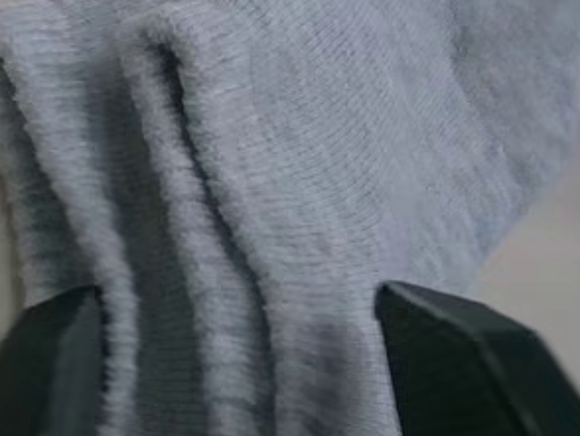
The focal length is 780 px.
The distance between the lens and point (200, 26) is 0.09 m.
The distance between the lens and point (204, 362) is 0.09 m.
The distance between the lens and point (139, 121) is 0.10 m.
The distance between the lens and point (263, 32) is 0.11 m.
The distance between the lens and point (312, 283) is 0.10 m.
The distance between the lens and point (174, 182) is 0.09 m.
